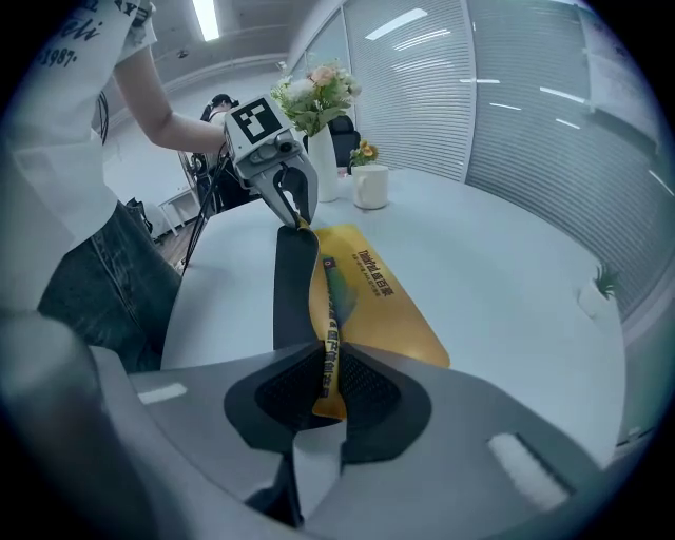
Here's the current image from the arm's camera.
Input: Please tell me the depth of the mat seen at [368, 291] as seen from the camera.
Output: 0.186 metres from the camera.
Input: What is the depth value of the surface at [469, 291]?
Output: Depth: 0.166 metres.
Input: Is the surface at [420, 155] farther from the camera than the surface at [467, 251]? True or false?
Output: True.
